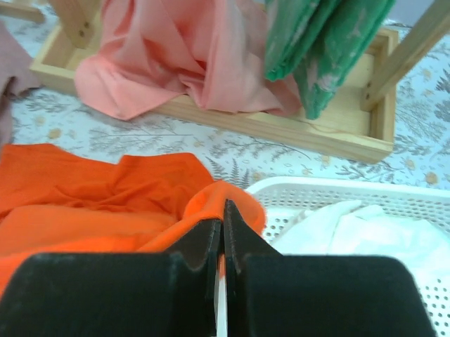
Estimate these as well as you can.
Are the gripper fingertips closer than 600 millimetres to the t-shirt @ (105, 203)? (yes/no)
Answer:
yes
